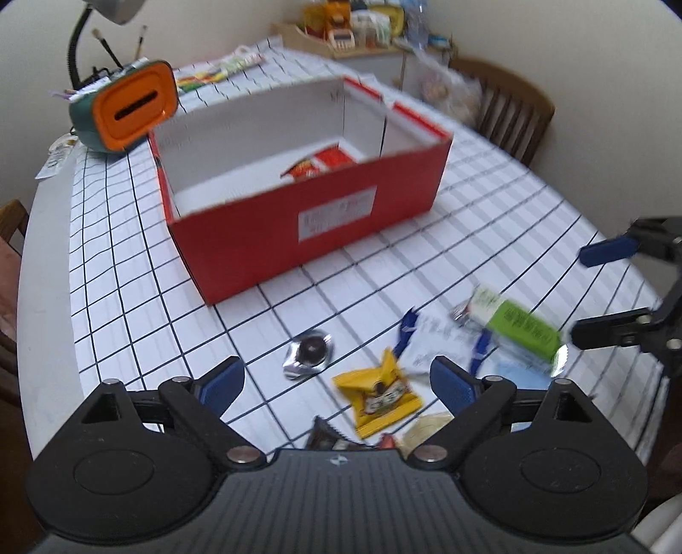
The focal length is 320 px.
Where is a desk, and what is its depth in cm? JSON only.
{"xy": [107, 272], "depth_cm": 31.1}
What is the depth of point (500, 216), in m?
0.38
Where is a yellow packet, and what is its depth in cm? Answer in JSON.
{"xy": [377, 398], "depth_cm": 22.5}
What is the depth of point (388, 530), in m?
0.04
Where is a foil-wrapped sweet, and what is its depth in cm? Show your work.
Position in the image: (308, 356)
Endpoints: (301, 381), (316, 329)
Apparent span = √((316 - 301)² + (381 - 329)²) = 54 px
Real span ≈ 4.7 cm
Distance from the camera = focal length · real span / apparent span = 320 · 4.7 / 54 = 27.9 cm
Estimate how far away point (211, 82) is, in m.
0.64
